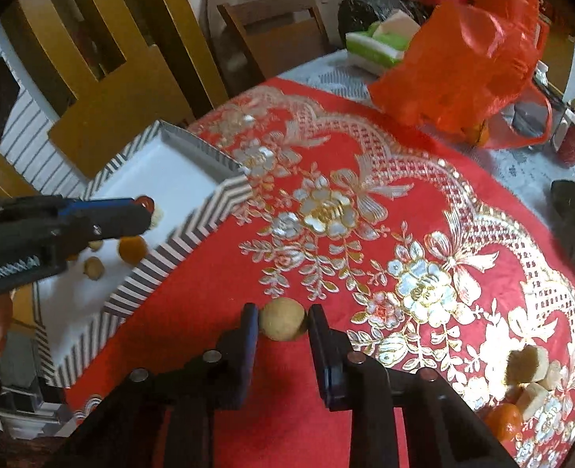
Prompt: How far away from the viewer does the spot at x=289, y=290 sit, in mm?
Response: 180 mm

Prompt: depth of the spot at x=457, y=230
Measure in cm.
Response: 17.7 cm

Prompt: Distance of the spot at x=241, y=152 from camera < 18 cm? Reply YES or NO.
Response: NO

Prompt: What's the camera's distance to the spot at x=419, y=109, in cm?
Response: 23.0 cm

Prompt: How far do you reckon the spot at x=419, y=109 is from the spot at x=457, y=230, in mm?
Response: 155 mm

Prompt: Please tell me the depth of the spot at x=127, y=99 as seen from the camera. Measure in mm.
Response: 485 mm

